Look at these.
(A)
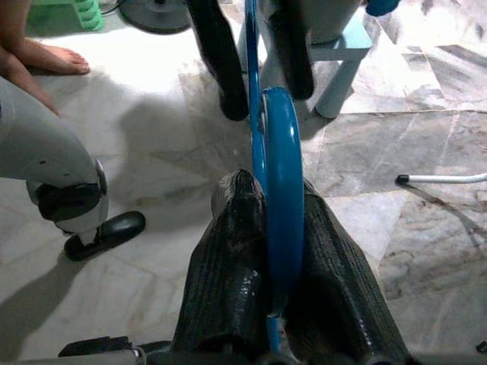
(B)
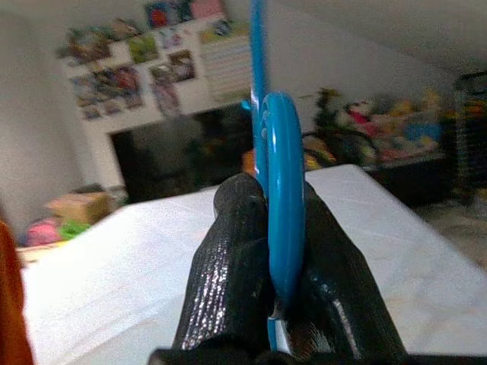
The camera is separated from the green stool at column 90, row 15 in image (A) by 99.8 cm.
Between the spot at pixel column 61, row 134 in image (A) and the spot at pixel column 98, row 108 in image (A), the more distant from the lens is the spot at pixel column 98, row 108 in image (A).
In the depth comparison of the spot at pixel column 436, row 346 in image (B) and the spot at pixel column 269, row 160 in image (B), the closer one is the spot at pixel column 269, row 160 in image (B).
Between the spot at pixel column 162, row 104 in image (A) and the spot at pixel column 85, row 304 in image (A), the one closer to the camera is the spot at pixel column 85, row 304 in image (A).
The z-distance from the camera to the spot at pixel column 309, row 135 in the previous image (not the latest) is 99.4 cm.
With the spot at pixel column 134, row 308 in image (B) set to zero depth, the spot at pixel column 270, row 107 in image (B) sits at -33.1 cm.
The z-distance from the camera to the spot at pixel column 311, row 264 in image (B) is 6.1 cm.
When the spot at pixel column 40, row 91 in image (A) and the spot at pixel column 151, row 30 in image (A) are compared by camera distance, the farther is the spot at pixel column 151, row 30 in image (A).
